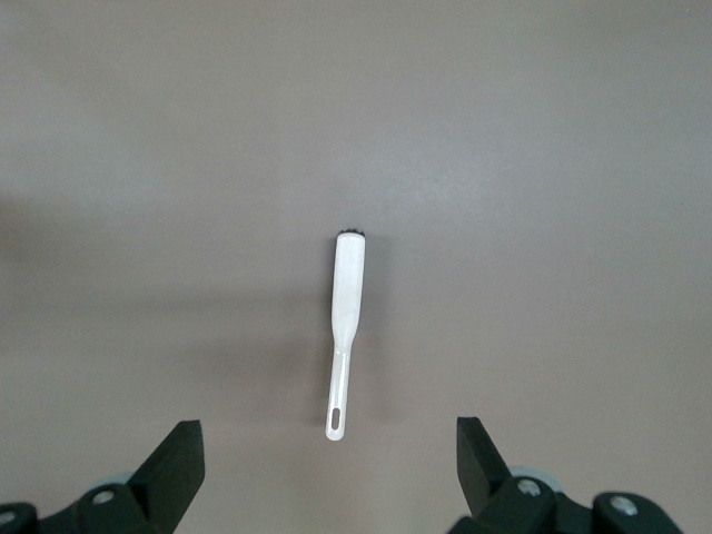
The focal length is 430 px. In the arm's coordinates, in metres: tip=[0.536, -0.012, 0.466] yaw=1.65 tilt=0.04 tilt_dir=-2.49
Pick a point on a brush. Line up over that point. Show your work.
Brush: at (346, 288)
Spot straight below the gripper: (355, 288)
Offset right in the image ≈ -0.012 m
Offset up in the image ≈ 0.000 m
Image right, in the arm's axes = (cos(yaw), sin(yaw)) = (cos(1.65), sin(1.65)) = (-0.079, 0.997)
Image up, in the arm's axes = (-sin(yaw), cos(yaw)) = (-0.997, -0.079)
Move = offset right × image right + offset up × image up = -0.012 × (-0.079, 0.997) + 0.000 × (-0.997, -0.079) = (0.001, -0.012) m
Target = tip + move = (0.536, -0.012) + (0.001, -0.012) = (0.537, -0.024) m
Length of the move = √(0.001² + (-0.012)²) = 0.012 m
Lined up to begin with (within 0.02 m)? 0.012 < 0.02, so yes
